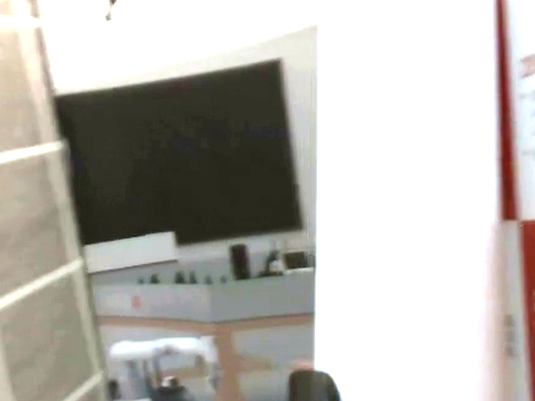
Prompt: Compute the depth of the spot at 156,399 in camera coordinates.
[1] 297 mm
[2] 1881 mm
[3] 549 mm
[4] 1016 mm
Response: 1

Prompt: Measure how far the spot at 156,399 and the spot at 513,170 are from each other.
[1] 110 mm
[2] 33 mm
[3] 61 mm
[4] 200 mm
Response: 4

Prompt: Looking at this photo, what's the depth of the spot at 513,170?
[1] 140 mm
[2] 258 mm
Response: 1

